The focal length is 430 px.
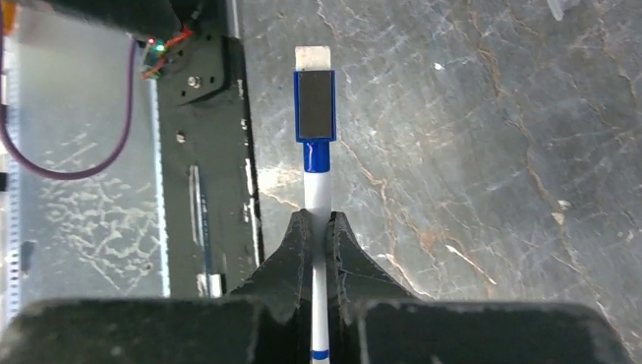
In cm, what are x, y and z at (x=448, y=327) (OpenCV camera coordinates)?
(1.0, 1.1, 3.3)

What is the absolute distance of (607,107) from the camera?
206 millimetres

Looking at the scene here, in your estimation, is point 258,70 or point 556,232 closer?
point 556,232

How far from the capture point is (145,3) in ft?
0.484

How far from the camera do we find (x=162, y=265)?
40.7 cm

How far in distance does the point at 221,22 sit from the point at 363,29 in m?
0.142

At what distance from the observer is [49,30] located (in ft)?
1.922

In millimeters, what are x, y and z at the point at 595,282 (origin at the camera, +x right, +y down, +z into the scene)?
(135, 49, 206)

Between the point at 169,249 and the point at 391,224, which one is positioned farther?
the point at 169,249

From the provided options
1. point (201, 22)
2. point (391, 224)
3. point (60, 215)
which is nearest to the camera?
point (391, 224)

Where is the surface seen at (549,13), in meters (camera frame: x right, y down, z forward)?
(0.122, -0.091, 0.223)

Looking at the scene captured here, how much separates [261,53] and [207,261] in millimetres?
183

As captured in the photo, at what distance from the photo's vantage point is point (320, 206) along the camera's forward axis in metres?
0.142

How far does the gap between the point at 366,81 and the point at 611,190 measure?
157 millimetres

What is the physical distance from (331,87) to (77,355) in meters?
0.111

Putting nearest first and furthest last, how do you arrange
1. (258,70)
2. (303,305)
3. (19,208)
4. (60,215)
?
(303,305)
(258,70)
(60,215)
(19,208)

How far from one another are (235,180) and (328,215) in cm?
23.2

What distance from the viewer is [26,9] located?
2.094ft

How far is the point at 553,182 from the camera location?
8.62 inches

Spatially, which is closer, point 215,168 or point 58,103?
point 215,168

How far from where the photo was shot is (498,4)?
238mm

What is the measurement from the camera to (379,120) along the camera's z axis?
28.1 cm

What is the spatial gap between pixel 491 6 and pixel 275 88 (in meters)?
0.167
